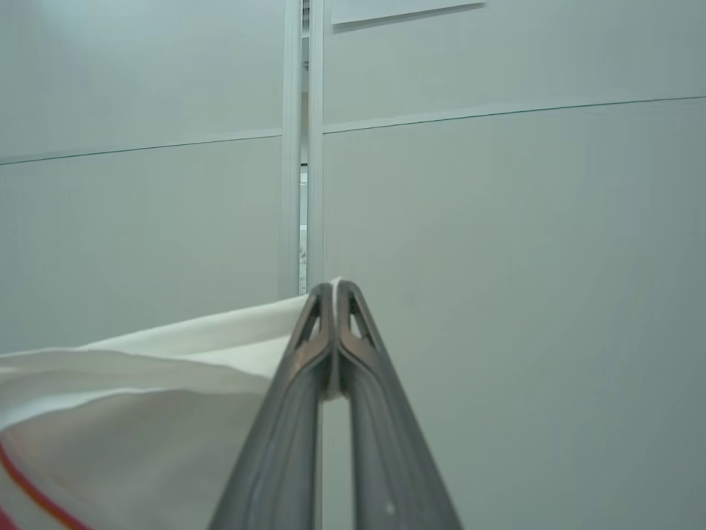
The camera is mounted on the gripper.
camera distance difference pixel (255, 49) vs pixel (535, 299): 5.5 in.
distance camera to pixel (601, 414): 23.1 in.
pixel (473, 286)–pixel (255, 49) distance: 26.7 in.
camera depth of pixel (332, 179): 27.7 in.
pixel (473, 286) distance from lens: 25.5 in.
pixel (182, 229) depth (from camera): 28.0 in.
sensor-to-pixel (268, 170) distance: 28.5 in.
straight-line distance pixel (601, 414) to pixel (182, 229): 31.8 in.
